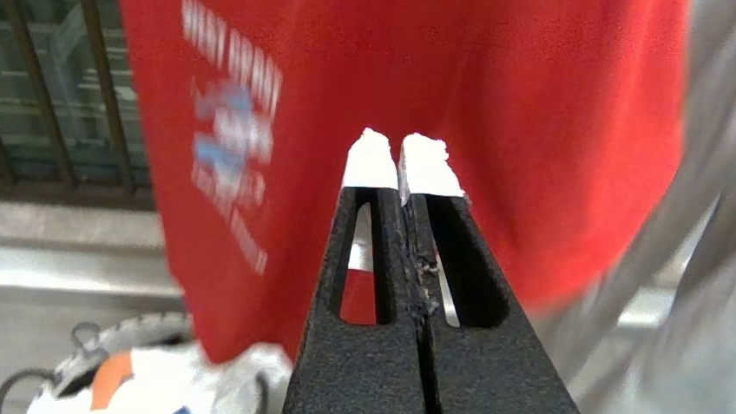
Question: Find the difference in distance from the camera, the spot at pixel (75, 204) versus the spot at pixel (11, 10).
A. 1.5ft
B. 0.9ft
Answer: B

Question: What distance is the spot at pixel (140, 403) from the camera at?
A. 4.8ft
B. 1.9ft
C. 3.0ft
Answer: C

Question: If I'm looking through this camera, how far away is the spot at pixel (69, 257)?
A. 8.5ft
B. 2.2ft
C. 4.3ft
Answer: C

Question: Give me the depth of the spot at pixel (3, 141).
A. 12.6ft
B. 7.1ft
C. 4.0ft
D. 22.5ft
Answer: C

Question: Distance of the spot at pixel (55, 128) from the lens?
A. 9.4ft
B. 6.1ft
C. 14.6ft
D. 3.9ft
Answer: D

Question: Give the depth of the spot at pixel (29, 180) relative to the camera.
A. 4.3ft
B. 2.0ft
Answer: A

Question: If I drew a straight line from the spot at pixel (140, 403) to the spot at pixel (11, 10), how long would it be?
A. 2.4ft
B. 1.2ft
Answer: A

